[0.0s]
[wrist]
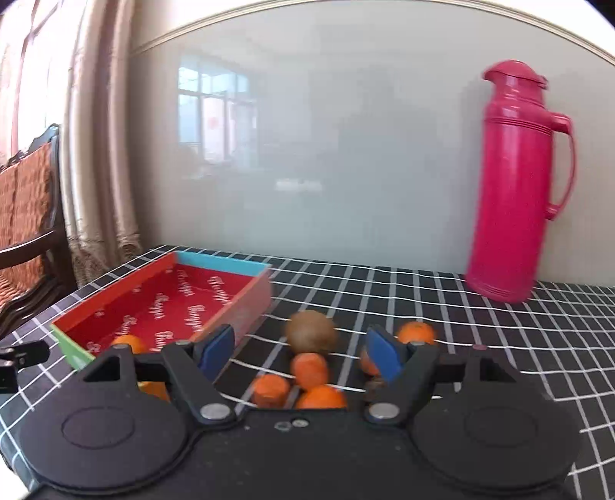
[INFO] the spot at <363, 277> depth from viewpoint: 0.465 meters
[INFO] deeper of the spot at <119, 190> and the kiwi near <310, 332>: The spot at <119, 190>
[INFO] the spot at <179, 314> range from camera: 0.352 meters
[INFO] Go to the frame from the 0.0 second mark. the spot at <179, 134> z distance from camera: 0.574 meters
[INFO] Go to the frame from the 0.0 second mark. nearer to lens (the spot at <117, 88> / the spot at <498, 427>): The spot at <498, 427>
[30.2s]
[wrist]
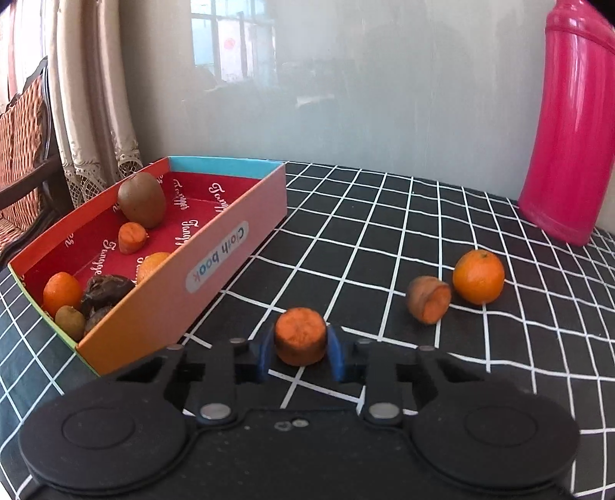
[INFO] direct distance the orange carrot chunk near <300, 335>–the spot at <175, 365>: 0.079 meters
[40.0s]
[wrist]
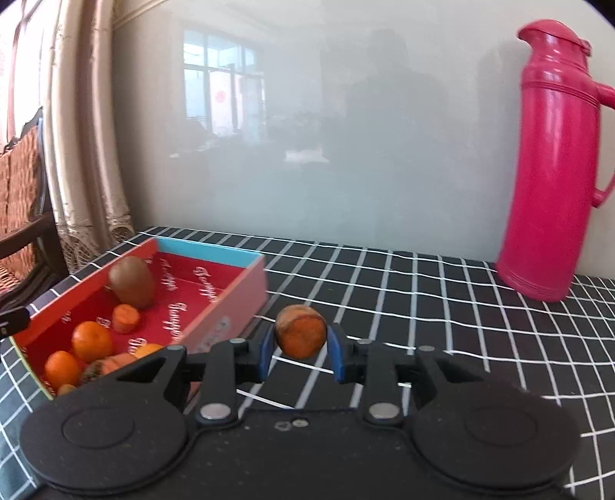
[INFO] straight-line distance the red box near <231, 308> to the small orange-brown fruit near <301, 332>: 0.136 meters
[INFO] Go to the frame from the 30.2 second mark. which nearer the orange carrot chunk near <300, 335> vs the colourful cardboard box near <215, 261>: The orange carrot chunk
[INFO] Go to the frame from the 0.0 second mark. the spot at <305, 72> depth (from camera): 0.454 meters
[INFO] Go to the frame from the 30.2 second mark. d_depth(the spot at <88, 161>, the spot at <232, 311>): 0.279 meters
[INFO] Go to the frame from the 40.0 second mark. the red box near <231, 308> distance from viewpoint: 0.242 meters
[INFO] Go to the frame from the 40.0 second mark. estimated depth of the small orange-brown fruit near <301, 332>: 0.121 meters
